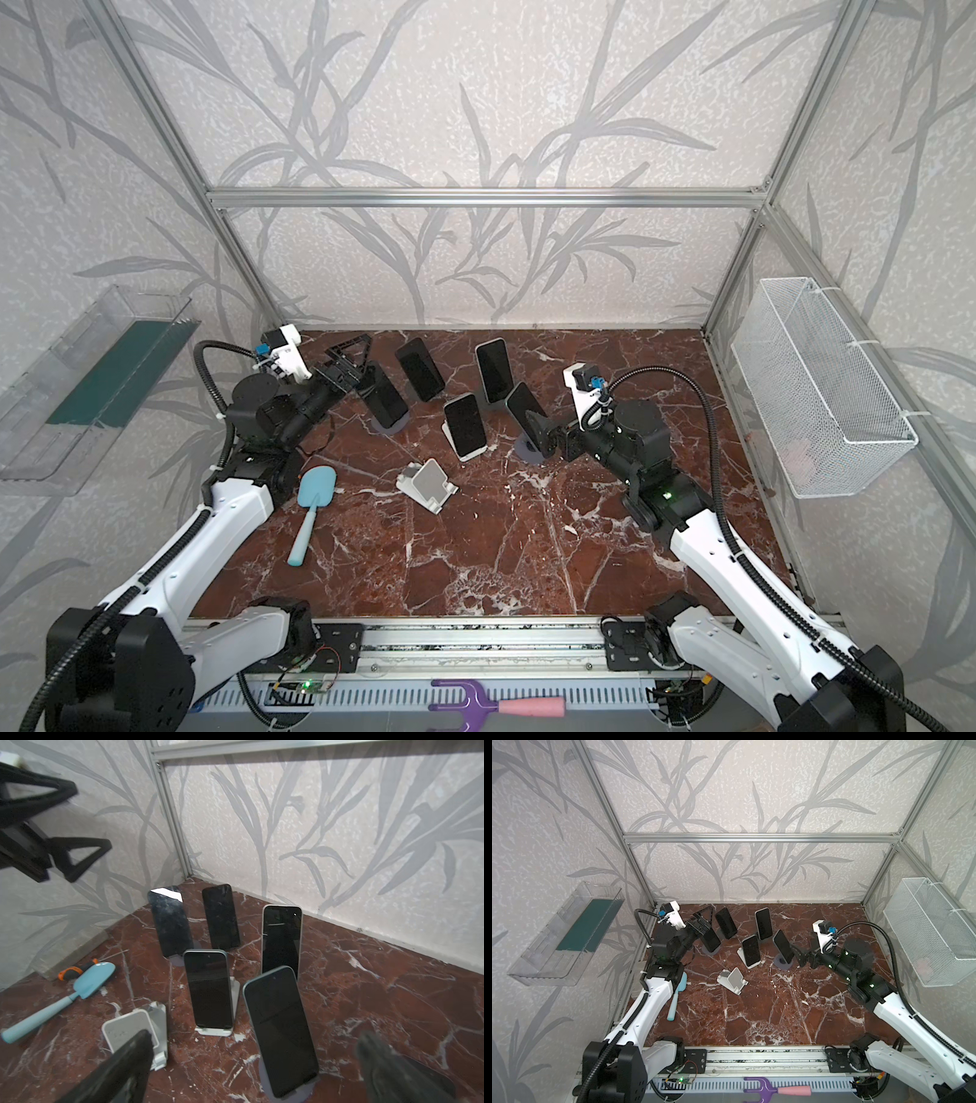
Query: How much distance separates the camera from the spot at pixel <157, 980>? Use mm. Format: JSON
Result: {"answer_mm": 492}
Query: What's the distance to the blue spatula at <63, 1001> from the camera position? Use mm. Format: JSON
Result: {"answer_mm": 458}
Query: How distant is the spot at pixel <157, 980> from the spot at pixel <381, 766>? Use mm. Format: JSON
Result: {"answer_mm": 620}
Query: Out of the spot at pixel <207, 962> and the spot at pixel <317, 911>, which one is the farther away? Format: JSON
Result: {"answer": "spot at pixel <317, 911>"}
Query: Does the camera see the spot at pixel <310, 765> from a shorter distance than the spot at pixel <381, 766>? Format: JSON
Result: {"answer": false}
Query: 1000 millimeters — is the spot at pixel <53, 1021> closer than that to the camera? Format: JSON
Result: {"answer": true}
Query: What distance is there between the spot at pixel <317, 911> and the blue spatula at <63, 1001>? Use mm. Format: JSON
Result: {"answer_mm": 664}
